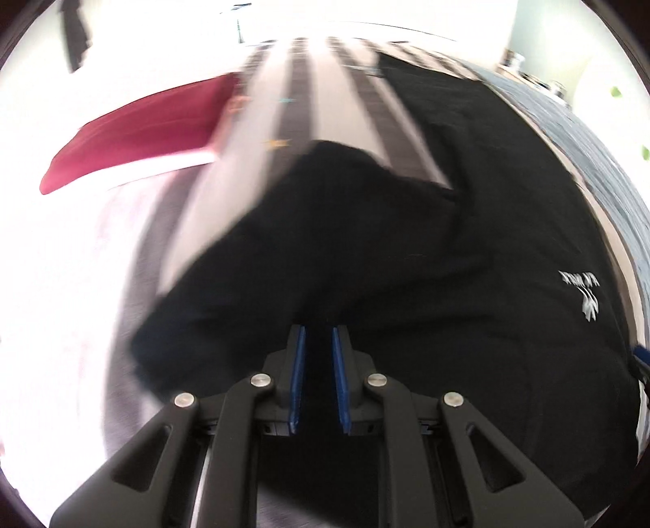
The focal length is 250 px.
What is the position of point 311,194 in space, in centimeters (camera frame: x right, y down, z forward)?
(-0.6, -4.5, 15.5)

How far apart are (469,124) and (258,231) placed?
28.1cm

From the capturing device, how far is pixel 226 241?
139 millimetres

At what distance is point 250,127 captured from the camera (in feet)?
0.738

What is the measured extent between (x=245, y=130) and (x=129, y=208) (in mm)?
138

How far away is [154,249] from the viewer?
145 mm

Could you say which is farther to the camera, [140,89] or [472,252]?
[140,89]

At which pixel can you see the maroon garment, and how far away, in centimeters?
(137, 134), 16.9 centimeters

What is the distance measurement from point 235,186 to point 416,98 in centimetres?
26.5

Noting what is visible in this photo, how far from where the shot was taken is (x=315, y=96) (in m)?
0.264

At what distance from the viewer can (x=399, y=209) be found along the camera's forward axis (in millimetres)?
145

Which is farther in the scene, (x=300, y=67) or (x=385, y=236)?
(x=300, y=67)

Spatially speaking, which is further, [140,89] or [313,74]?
[140,89]

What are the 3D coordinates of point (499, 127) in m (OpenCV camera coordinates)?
(0.252, -0.192, 0.241)

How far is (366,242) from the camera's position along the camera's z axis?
0.133m

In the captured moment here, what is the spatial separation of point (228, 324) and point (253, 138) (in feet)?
0.591

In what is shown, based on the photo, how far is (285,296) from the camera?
0.124m

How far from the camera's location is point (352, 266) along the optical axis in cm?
12.6
